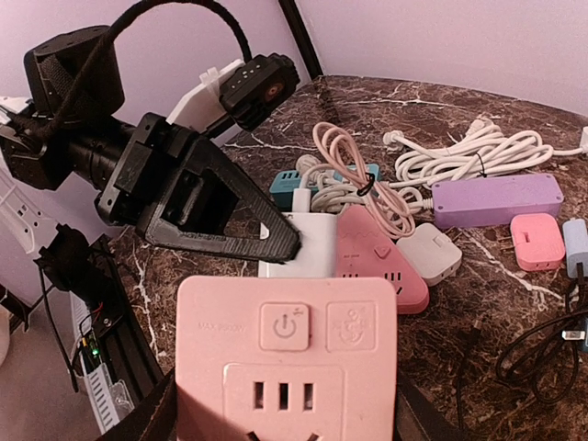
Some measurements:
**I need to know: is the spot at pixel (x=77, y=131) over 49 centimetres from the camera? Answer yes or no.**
No.

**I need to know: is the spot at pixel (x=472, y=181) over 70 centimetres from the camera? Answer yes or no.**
No.

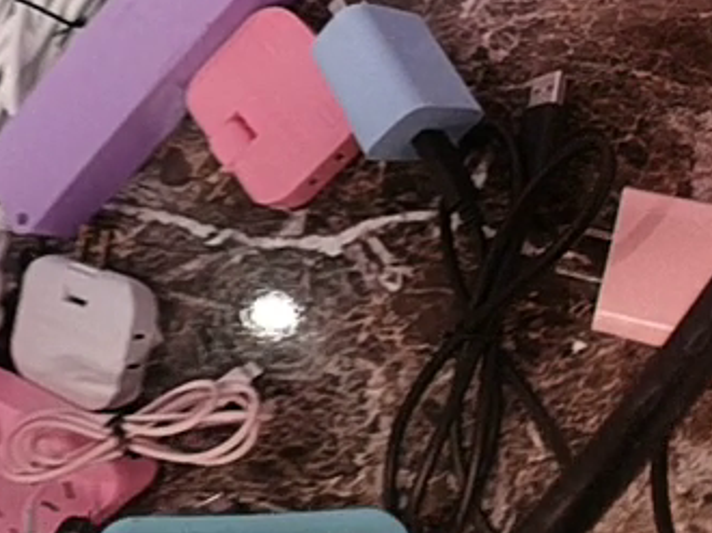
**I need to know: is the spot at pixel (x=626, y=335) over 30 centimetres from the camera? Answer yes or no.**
No.

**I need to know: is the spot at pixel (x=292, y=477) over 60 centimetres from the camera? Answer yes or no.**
No.

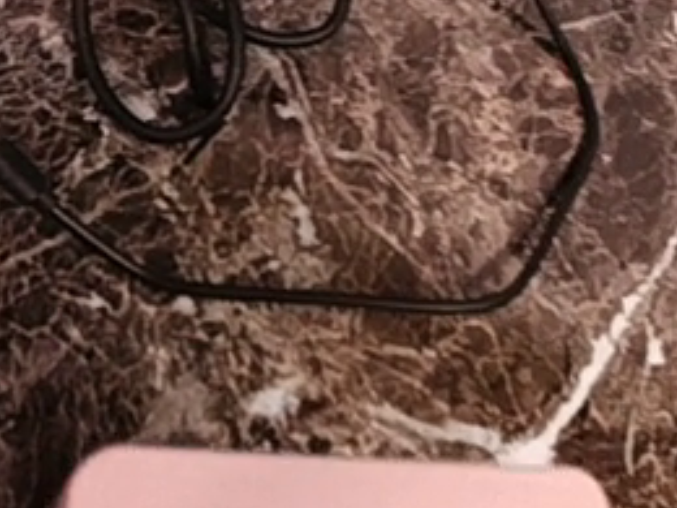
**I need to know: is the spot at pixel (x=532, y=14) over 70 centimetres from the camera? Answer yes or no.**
No.

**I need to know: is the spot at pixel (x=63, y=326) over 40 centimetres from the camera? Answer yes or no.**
No.

